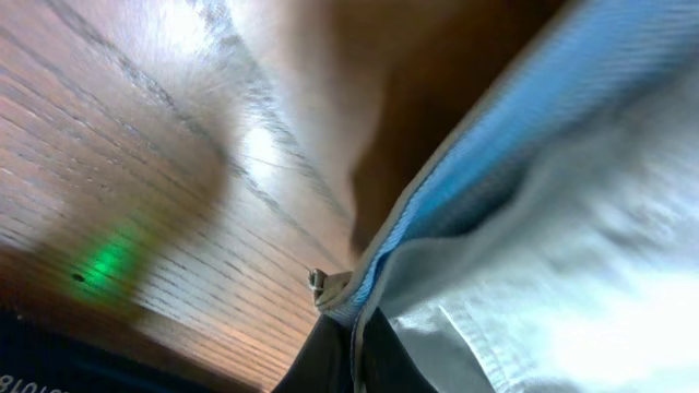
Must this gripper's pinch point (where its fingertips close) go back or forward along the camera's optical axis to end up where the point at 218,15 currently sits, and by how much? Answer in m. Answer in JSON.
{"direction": "back", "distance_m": 0.021}

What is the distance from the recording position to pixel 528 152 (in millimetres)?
99

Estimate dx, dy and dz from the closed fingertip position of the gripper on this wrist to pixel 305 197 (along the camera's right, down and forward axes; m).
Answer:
(-0.013, -0.034, 0.011)

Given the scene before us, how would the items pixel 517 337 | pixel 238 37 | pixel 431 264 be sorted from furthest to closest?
pixel 517 337 → pixel 431 264 → pixel 238 37

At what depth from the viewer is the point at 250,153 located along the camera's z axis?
0.096 meters

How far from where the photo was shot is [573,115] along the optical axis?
93 millimetres

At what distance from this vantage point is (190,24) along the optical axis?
0.076 meters

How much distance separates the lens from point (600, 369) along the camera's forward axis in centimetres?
17.5

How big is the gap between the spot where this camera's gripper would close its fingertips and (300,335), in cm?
6.8

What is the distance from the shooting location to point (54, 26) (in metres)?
0.075

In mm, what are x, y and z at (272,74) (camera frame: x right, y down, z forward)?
(-19, -29, 83)

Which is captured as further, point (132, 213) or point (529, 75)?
point (132, 213)

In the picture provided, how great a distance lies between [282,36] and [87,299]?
12.6cm

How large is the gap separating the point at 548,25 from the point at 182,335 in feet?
0.551

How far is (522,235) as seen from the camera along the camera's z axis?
11.8 centimetres

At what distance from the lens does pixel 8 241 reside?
0.371 feet

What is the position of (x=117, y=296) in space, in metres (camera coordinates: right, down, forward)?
(-0.088, 0.037, 0.132)

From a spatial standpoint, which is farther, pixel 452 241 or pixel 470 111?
pixel 452 241

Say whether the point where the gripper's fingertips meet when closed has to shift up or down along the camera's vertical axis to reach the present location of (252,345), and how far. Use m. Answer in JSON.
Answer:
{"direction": "down", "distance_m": 0.032}

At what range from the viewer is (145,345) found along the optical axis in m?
0.155

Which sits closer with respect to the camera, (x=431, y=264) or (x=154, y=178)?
(x=154, y=178)

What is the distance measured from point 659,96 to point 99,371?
22.5 centimetres

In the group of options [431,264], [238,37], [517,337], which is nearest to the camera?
[238,37]

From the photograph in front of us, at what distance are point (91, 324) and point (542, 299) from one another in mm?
182

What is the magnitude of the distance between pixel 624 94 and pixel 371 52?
0.217 ft

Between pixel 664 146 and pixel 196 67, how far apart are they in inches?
4.93

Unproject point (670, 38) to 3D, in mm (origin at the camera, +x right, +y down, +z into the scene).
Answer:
(72, -36, 80)
